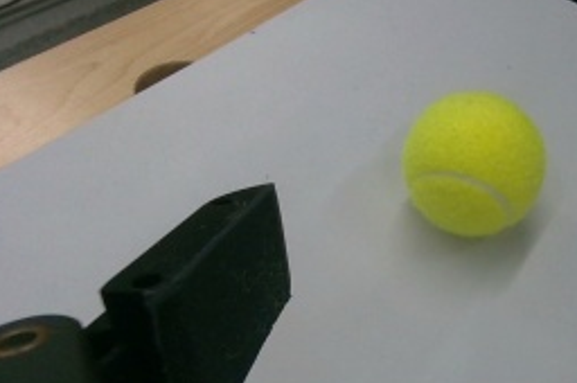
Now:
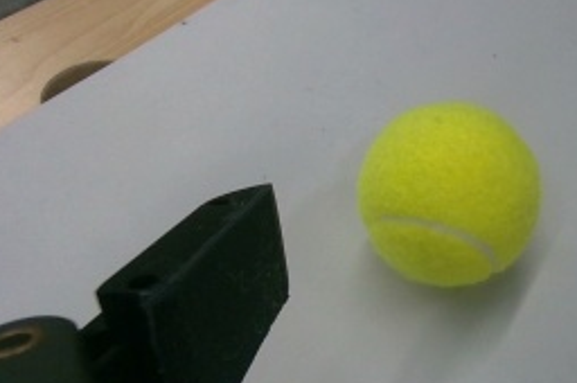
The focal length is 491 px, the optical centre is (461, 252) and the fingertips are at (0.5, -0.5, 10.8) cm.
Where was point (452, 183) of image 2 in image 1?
[479, 146]
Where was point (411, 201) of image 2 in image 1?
[447, 159]
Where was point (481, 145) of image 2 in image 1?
[501, 119]
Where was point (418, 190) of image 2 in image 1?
[453, 151]
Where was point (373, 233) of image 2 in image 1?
[414, 188]
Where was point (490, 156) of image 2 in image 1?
[507, 128]
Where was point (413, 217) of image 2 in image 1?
[449, 171]
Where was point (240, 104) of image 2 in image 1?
[299, 98]
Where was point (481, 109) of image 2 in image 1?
[501, 96]
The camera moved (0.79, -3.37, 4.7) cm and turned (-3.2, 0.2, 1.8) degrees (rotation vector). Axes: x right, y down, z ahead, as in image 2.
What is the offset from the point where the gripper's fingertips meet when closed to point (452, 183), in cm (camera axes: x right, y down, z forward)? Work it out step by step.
Match in image 1: (479, 146)
Lens distortion: small
With the camera's turn undone = (479, 146) rotated by (3.2, -0.2, -1.8) degrees = (474, 116)
Shift in y = 116 − 183 = -67 px
Pixels from centre = 116 − 252 = -136 px
Depth = (focal length × move down − pixels from centre × move ahead) ÷ shift = (491 × (-3.37) − (-136) × 4.7) ÷ (-67) = (-1654.67 − (-639.2)) ÷ (-67) = -1015.47 ÷ (-67) = 15.2 cm
Right of the camera = (x − centre x) × depth ÷ focal length = (452 − 461) × 15.2 ÷ 491 = -0.3 cm
Down from the camera = (y − centre y) × depth ÷ focal length = (183 − 252) × 15.2 ÷ 491 = -2.1 cm
Offset = (right, down, depth) − fingertips = (-0.3, -2.1, 15.2) − (0.5, -0.5, 10.8) = (-0.8, -1.6, 4.4) cm
Would closing now pinch that exact spot? no
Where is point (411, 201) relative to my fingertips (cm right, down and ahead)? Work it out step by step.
Match in image 1: (447, 159)
Lens distortion: small
With the camera's turn undone = (447, 159) rotated by (3.2, -0.2, -1.8) degrees = (442, 131)
Shift in y = 131 − 201 = -70 px
Pixels from centre = 131 − 252 = -121 px
Depth = (focal length × move down − pixels from centre × move ahead) ÷ shift = (491 × (-3.37) − (-121) × 4.7) ÷ (-70) = (-1654.67 − (-568.7)) ÷ (-70) = -1085.97 ÷ (-70) = 15.5 cm
Right of the camera = (x − centre x) × depth ÷ focal length = (411 − 461) × 15.5 ÷ 491 = -1.6 cm
Down from the camera = (y − centre y) × depth ÷ focal length = (201 − 252) × 15.5 ÷ 491 = -1.6 cm
Offset = (right, down, depth) − fingertips = (-1.6, -1.6, 15.5) − (0.5, -0.5, 10.8) = (-2.1, -1.1, 4.7) cm
Would closing now pinch that exact spot? no
